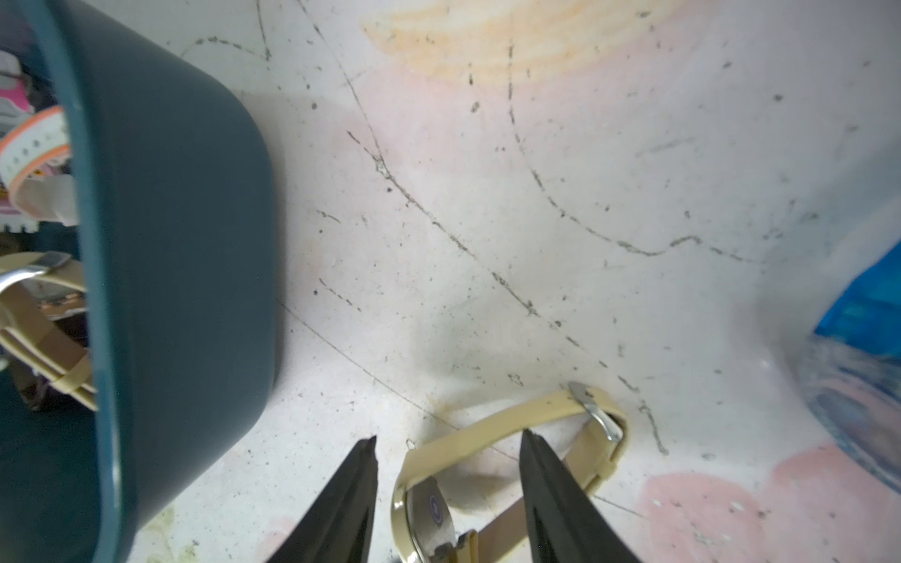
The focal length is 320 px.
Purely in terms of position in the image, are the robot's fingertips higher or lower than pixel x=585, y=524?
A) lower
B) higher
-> B
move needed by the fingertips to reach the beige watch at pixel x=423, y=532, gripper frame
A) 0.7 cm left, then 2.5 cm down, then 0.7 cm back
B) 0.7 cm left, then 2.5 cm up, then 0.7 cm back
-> A
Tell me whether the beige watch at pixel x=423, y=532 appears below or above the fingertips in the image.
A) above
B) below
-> B
